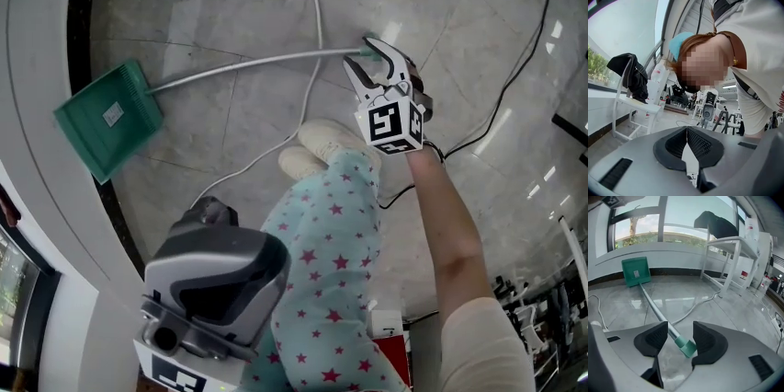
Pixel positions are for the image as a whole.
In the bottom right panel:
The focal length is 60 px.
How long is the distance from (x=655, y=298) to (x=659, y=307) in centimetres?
8.2

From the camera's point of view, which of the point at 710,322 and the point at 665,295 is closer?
the point at 710,322

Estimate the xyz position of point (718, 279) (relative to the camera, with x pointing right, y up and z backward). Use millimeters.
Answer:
(363, 156, -595)

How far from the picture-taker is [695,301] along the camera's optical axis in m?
0.361

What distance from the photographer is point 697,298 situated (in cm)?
38.7

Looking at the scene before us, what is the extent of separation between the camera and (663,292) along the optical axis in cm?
38.4

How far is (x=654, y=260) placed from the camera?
55.2 centimetres

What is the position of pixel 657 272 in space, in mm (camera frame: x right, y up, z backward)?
(-353, 272, -644)

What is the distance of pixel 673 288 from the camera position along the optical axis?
1.492ft

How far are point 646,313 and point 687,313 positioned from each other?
191mm

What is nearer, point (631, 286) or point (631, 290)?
point (631, 290)

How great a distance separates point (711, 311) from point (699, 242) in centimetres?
119.0

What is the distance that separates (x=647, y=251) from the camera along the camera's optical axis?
0.465 m

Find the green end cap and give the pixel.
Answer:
[687,347]

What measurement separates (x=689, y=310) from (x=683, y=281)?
0.385 metres

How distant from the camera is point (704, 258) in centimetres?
61.7

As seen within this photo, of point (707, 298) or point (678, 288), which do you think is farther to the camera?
point (678, 288)

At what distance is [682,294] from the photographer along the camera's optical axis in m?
0.396

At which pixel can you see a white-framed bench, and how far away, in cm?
(726, 261), 68.3 cm
